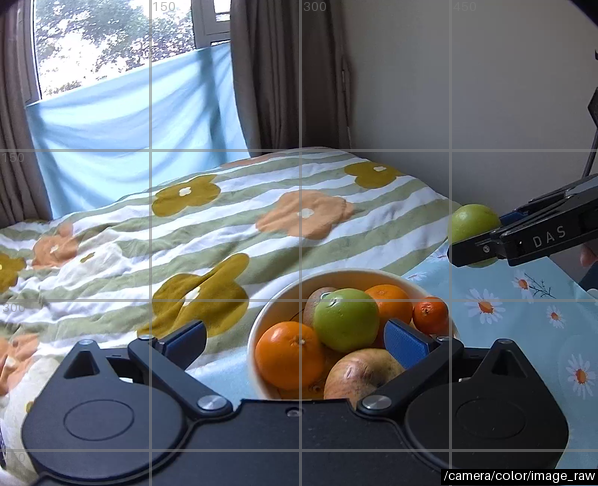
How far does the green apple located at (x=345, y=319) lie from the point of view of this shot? Relative to the camera, the green apple located at (x=345, y=319) sits at a depth of 21.0 centimetres.
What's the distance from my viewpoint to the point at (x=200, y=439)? The distance from the camera to the point at (x=200, y=439) comes out to 4.8 centimetres.
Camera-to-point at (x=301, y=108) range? The camera is separated from the point at (x=301, y=108) by 127.0 centimetres.
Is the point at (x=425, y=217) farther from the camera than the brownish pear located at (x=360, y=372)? Yep
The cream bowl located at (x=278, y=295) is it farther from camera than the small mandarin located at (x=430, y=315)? Yep
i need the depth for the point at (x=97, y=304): Looking through the camera, the point at (x=97, y=304) is about 58.5 centimetres away.
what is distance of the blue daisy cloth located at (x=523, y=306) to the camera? Along the camera's viewing axis, the blue daisy cloth located at (x=523, y=306) is 27.8 centimetres out.
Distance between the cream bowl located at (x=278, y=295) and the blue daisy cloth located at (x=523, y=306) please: The actual distance between the cream bowl located at (x=278, y=295) and the blue daisy cloth located at (x=523, y=306) is close to 32.7 centimetres.
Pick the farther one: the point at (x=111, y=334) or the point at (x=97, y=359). Of the point at (x=111, y=334) and the point at (x=97, y=359), the more remote from the camera is the point at (x=111, y=334).
